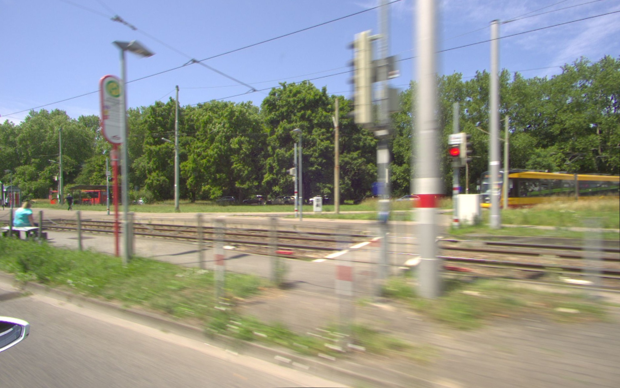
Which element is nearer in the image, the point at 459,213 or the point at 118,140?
the point at 118,140

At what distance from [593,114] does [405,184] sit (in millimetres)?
29732

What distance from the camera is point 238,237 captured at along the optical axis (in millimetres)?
12188

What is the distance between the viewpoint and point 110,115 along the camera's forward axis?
667 cm

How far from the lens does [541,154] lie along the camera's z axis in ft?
178

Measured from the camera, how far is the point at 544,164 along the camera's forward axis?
52.7 meters

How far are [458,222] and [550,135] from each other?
6172cm

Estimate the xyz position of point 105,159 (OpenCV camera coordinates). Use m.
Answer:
(-51.17, -9.63, 79.24)

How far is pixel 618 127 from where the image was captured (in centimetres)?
4780

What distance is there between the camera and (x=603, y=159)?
181 ft

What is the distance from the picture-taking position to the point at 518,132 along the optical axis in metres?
58.1

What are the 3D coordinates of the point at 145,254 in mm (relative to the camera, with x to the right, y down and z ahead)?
(-3367, 1080, 6473)

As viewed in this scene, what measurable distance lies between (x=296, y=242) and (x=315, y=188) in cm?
2950

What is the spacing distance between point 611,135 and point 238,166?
55.8 meters

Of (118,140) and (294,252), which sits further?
(294,252)

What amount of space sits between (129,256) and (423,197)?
17.0 ft

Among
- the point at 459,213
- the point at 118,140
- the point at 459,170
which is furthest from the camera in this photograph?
the point at 459,170

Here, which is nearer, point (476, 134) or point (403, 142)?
point (476, 134)

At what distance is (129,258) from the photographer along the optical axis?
5773 mm

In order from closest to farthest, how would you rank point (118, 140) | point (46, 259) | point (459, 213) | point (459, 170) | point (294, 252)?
point (46, 259) → point (118, 140) → point (294, 252) → point (459, 213) → point (459, 170)

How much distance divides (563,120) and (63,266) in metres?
68.0

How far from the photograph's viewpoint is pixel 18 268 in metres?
6.16

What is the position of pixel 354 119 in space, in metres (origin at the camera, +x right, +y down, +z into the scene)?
(0.70, -1.22, 5.02)
